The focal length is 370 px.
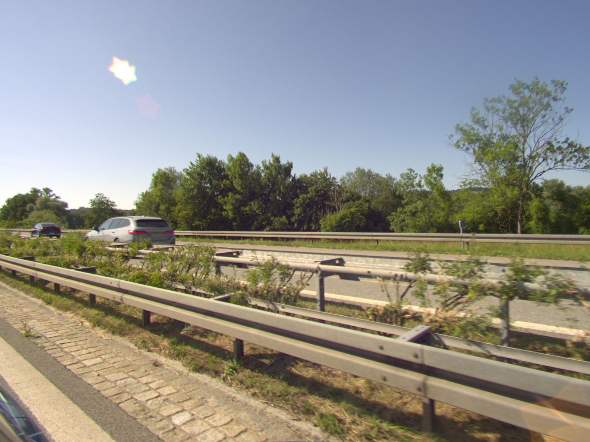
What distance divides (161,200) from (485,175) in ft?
148

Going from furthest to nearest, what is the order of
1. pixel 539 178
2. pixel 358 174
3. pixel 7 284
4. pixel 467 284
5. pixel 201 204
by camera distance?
pixel 358 174 > pixel 201 204 > pixel 539 178 > pixel 7 284 > pixel 467 284

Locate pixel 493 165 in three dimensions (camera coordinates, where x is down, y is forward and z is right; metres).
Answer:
(-4.64, 31.48, 17.04)

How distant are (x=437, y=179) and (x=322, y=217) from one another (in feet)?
55.0

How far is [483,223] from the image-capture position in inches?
1232

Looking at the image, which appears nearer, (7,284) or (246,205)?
(7,284)

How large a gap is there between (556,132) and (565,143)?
384 centimetres

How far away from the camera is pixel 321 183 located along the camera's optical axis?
5150 centimetres

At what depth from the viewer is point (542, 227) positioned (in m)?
30.8

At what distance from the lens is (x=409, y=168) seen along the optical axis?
37.9 m

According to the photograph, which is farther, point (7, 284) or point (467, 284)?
point (7, 284)

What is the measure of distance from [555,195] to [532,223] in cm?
423

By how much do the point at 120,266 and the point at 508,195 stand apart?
107 feet

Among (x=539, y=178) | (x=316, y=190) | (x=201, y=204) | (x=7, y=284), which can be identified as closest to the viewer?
(x=7, y=284)

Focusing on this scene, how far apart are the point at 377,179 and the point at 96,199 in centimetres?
5053

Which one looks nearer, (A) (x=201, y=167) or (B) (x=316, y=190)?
(B) (x=316, y=190)

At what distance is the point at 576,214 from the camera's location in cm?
2895

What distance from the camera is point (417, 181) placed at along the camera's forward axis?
126ft

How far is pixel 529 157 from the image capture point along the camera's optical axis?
3360 centimetres

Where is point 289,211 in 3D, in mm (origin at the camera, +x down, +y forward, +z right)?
(-1283, 52846, -833)

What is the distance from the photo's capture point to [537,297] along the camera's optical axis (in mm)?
2783

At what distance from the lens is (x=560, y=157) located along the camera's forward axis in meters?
31.1

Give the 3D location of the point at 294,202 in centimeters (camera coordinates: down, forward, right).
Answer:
(-237, 4936, -12)
